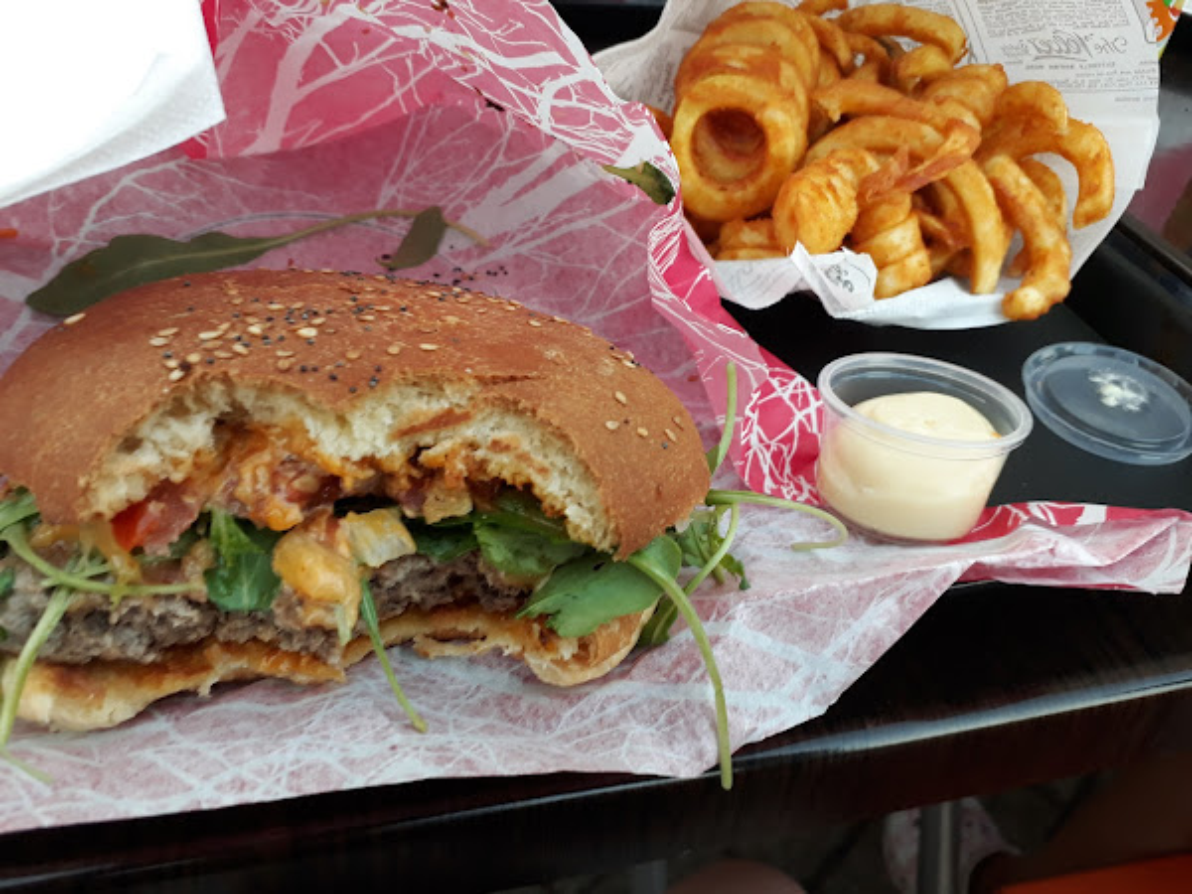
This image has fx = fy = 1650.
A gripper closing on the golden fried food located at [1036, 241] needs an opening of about 1.4 cm.
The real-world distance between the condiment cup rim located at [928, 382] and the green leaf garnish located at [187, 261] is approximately 21.8 cm.
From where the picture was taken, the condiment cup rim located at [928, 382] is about 49.5 cm away.
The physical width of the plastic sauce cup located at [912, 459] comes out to 5.5 cm.
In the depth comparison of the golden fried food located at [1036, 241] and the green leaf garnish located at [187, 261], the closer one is the green leaf garnish.
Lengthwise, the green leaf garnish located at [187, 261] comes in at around 12.2 cm.
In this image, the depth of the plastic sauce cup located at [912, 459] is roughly 45.0 cm.
